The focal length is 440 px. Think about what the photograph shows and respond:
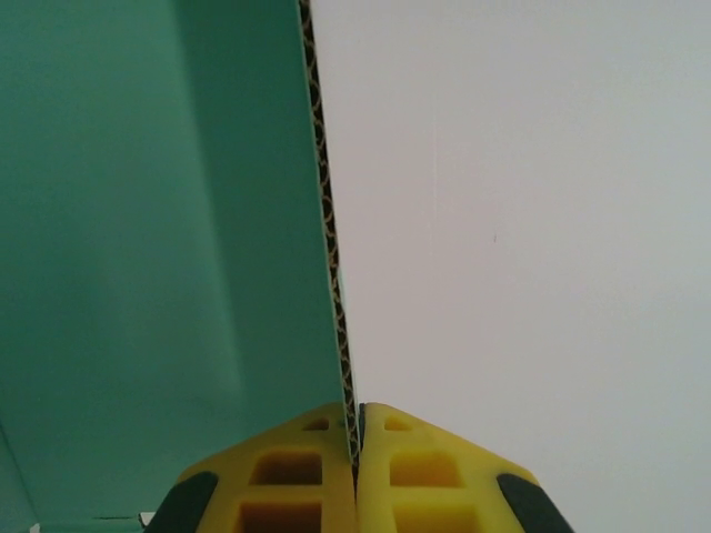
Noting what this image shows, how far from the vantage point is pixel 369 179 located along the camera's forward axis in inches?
16.79

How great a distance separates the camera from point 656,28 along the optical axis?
332 millimetres

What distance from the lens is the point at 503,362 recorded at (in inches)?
17.54

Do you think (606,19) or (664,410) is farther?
(664,410)

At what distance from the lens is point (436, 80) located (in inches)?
15.11

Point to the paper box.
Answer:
(157, 223)

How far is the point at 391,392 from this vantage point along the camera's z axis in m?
0.493

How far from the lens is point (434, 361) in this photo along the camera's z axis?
467 mm

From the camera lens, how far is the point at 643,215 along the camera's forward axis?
374 mm

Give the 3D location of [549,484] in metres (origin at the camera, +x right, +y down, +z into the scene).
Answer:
(0.214, 0.244, 0.480)

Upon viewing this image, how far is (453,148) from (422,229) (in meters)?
0.081

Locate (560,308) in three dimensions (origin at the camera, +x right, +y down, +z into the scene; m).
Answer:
(0.193, 0.040, 0.412)

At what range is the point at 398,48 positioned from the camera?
1.262 feet

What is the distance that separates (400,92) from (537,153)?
133mm

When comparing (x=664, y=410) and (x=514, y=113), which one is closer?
(x=514, y=113)

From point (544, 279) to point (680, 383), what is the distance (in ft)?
0.547

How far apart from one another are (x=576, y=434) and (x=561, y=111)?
0.325 meters

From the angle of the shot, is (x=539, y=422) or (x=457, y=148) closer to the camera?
(x=457, y=148)
